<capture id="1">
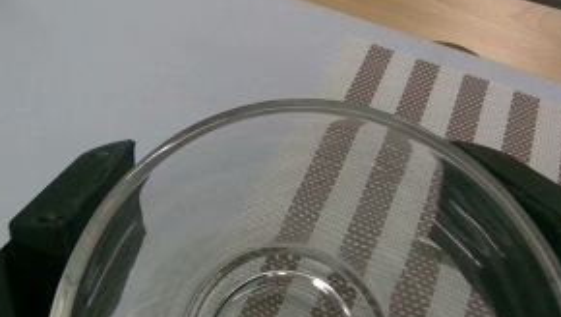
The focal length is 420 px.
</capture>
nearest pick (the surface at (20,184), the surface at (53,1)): The surface at (20,184)
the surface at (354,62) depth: 20 cm
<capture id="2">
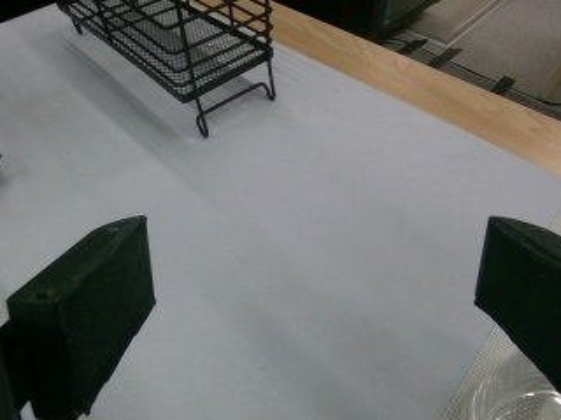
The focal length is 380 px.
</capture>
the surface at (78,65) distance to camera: 33 cm
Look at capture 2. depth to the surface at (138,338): 18 cm
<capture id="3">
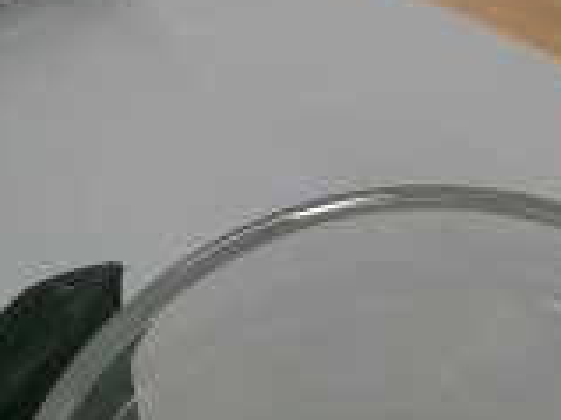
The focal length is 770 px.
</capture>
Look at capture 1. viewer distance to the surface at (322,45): 21 cm
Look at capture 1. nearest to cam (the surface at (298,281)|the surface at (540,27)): The surface at (298,281)
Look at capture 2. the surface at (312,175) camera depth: 24 cm
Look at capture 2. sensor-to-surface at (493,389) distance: 17 cm
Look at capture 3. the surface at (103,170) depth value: 22 cm
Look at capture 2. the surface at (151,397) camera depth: 17 cm
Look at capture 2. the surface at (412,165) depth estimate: 25 cm
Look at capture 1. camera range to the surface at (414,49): 21 cm
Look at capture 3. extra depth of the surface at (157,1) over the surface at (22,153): 4 cm
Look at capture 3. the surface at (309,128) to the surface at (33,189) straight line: 8 cm
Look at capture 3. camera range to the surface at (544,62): 25 cm
